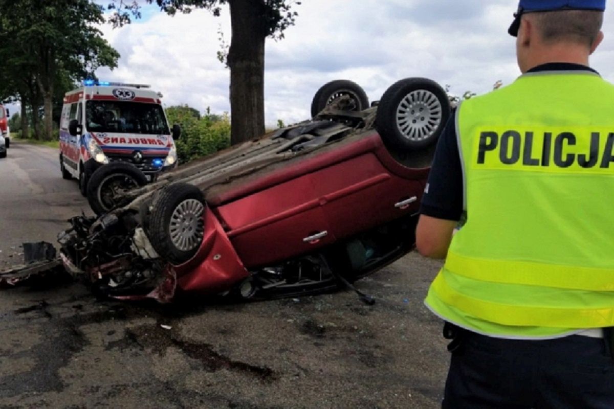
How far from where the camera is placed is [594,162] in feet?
4.66

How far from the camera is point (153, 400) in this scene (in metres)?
3.48

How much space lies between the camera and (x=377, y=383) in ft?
12.3

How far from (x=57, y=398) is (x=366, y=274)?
3.06m

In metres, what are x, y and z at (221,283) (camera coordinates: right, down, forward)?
(-0.68, 0.64, 4.87)

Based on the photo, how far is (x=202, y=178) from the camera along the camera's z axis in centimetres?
527

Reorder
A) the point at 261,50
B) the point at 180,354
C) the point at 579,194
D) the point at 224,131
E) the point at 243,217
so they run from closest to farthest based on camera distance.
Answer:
the point at 579,194, the point at 180,354, the point at 243,217, the point at 261,50, the point at 224,131

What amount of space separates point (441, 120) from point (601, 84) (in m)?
3.63

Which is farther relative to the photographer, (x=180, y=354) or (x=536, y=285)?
(x=180, y=354)

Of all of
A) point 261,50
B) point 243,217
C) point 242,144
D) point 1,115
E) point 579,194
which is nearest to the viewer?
point 579,194

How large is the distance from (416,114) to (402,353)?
76.6 inches

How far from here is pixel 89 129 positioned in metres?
11.4

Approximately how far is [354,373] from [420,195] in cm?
195

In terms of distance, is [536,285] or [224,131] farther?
[224,131]

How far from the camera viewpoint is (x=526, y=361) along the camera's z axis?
1.46 metres

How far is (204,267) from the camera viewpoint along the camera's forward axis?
4.75 meters

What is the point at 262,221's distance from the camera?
16.1 feet

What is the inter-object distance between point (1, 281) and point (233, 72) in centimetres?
653

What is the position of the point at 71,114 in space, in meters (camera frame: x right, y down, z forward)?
(-5.03, -1.92, 13.02)

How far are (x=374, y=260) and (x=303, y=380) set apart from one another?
214cm

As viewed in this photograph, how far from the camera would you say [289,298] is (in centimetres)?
545

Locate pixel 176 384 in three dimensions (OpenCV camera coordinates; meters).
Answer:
(-0.79, 1.09, 3.69)
